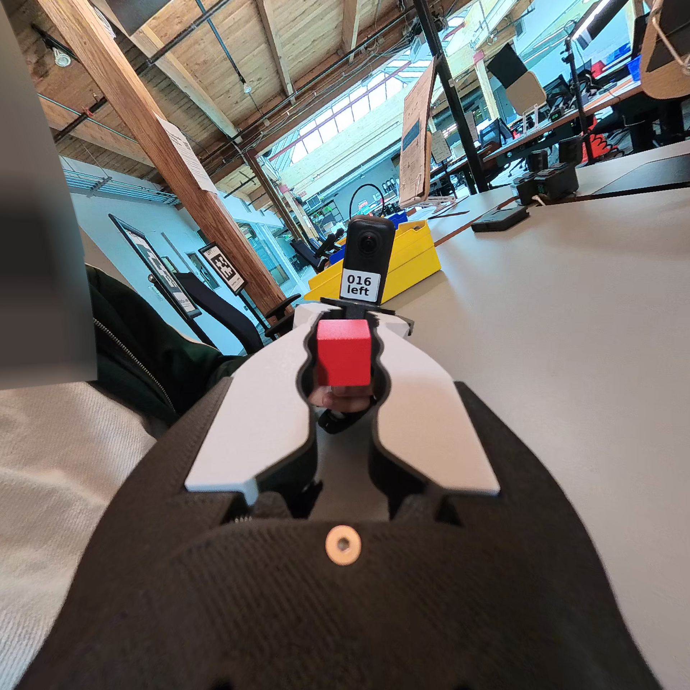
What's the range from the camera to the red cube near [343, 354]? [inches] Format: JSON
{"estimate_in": 5.2}
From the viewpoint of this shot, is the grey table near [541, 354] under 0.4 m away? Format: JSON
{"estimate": true}
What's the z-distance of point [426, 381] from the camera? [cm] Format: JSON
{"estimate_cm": 9.5}
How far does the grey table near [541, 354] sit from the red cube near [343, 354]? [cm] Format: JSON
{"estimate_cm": 20.6}
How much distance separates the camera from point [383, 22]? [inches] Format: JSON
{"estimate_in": 186.0}
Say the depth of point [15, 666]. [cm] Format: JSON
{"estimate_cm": 15.0}
